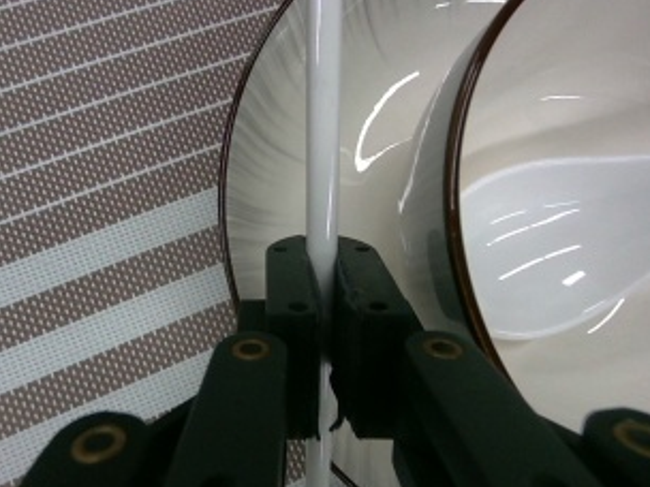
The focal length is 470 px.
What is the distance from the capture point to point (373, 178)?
0.148 metres

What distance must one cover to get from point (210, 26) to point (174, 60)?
17 mm

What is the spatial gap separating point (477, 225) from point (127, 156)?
102 millimetres

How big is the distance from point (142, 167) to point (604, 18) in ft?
0.413

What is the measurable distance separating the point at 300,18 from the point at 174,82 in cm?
4.5

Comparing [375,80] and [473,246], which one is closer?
[473,246]

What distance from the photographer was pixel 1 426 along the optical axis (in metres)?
0.119

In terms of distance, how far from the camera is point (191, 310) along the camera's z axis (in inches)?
5.29

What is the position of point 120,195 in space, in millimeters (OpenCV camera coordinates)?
(-61, -14, 134)

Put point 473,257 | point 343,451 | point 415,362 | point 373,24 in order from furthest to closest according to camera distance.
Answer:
point 373,24 > point 473,257 > point 343,451 > point 415,362

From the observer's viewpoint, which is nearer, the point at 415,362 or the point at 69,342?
the point at 415,362

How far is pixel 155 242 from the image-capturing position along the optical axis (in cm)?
13.4

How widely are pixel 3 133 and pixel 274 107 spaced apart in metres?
0.082

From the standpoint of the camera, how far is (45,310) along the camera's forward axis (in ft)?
0.410

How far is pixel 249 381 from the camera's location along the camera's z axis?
6.3 cm

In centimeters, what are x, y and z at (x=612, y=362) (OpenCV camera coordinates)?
(8.0, 3.3, 13.8)

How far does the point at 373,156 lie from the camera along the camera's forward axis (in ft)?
0.487

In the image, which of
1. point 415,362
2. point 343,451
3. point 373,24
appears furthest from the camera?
point 373,24

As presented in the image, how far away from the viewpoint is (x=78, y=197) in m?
0.131

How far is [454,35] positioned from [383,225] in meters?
0.068

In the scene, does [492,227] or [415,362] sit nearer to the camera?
[415,362]

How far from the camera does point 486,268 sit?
0.391 ft

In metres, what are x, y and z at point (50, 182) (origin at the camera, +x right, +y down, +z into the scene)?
(-0.081, -0.018, 0.130)
